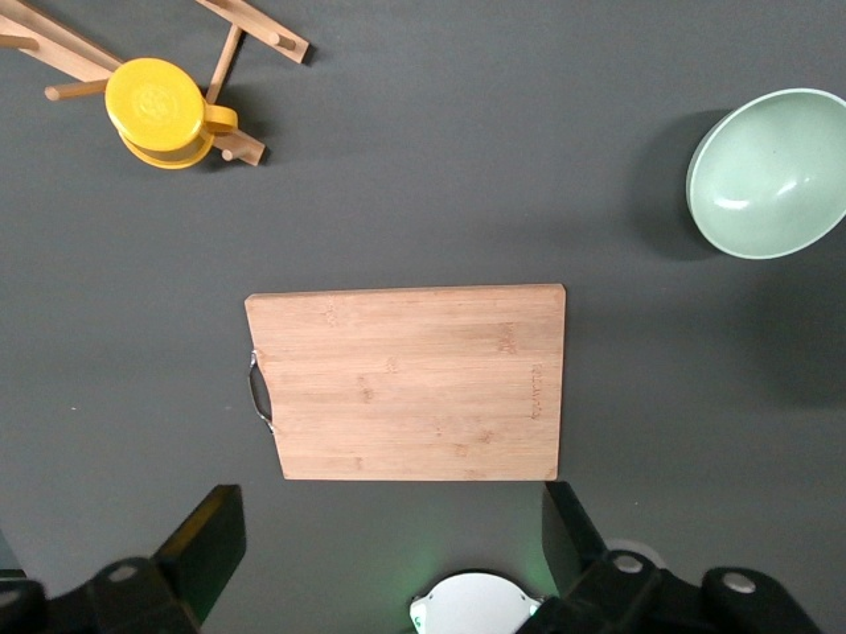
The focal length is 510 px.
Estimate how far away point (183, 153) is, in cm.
41.9
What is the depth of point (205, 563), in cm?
12.5
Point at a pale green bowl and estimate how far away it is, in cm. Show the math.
Pixel: (768, 171)
Edge pixels: (766, 95), (766, 258)
Span in pixels = 258 − 95 = 163 px
Actual span ≈ 13.2 cm
Depth = focal length × actual span / span in pixels = 510 × 13.2 / 163 = 41.3 cm
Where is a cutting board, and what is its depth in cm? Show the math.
Pixel: (401, 383)
Edge pixels: (266, 383), (561, 383)
Span in pixels = 561 − 266 = 295 px
Actual span ≈ 32.5 cm
Depth = focal length × actual span / span in pixels = 510 × 32.5 / 295 = 56.2 cm
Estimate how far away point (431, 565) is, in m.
0.683
